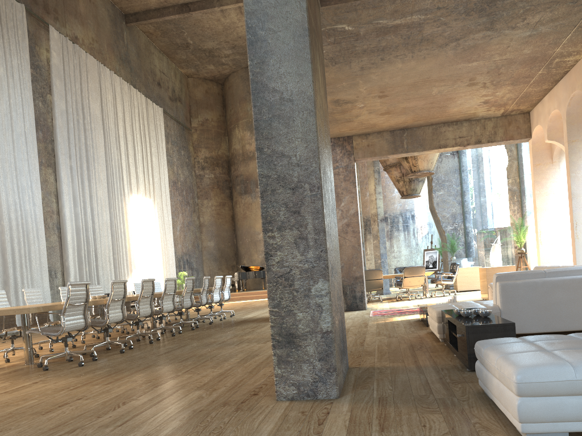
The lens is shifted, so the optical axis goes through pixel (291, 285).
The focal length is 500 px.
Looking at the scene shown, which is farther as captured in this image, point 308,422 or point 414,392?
point 414,392

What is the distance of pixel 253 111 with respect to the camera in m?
3.49

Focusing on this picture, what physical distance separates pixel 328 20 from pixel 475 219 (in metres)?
53.0

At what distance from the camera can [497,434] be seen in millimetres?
2487

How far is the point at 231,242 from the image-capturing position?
26.9 meters

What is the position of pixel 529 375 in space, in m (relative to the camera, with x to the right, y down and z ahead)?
(1.11, 0.42, 2.32)

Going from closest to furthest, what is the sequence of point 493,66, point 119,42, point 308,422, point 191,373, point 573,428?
point 573,428, point 308,422, point 191,373, point 493,66, point 119,42

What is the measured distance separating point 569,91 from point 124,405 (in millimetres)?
8416

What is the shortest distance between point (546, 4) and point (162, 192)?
57.4 ft

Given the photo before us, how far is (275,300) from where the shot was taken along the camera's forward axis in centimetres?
350

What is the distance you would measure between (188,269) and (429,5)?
19.4 meters

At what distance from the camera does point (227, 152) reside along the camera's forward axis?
27.1m

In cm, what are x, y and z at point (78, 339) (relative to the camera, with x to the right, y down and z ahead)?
(-405, 104, 953)

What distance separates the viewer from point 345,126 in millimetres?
10263

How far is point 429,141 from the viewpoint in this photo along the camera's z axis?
1067cm

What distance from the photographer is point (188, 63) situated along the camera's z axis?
2417 centimetres

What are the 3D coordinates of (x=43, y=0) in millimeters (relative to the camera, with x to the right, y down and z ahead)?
(-7166, -8249, 14461)

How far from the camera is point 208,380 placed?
14.7ft

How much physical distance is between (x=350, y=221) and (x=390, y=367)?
699cm

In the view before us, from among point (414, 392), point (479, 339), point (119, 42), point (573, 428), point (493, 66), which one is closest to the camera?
point (573, 428)

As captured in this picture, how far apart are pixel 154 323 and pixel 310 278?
7373 mm

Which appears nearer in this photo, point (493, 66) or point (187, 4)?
point (493, 66)

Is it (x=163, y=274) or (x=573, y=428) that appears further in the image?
(x=163, y=274)
